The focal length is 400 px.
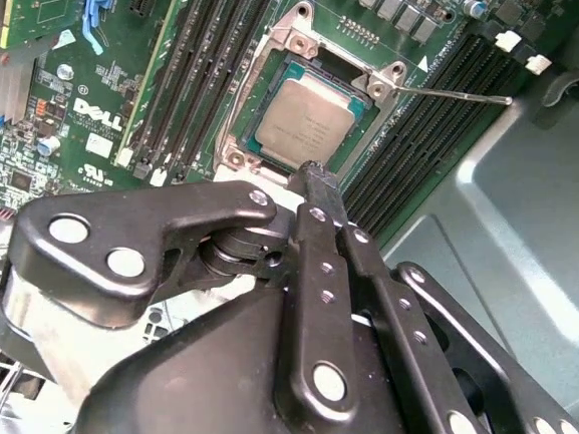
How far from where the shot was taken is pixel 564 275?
0.507 ft

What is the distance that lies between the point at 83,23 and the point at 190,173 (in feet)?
0.302

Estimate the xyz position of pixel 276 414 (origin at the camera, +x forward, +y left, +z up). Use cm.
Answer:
(6.2, 0.2, -3.1)

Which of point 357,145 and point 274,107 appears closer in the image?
point 274,107

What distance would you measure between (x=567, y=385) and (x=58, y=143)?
0.847 ft

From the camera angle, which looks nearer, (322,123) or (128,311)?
(128,311)

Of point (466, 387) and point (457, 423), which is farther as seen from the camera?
point (466, 387)

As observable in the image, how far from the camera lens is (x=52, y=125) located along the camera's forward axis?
8.36 inches

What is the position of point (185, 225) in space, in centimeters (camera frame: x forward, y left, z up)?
(8.9, 2.4, -0.2)

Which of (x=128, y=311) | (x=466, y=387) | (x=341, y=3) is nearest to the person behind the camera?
(x=128, y=311)

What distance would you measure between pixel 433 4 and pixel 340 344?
0.576 ft

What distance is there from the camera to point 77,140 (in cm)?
22.0

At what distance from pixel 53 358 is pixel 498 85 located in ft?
0.731

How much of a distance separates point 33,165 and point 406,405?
0.239 meters

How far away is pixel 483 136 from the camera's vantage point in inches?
8.80

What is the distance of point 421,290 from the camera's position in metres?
0.116

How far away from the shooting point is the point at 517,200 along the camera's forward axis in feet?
0.623

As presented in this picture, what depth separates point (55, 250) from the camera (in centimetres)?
6.4

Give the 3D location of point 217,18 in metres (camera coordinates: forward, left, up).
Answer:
(0.184, 0.034, 0.093)

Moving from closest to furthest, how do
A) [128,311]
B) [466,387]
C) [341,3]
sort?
1. [128,311]
2. [466,387]
3. [341,3]

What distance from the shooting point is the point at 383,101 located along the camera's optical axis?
20.8 cm

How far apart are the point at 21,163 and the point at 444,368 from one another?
0.804 feet

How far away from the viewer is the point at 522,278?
0.166 m
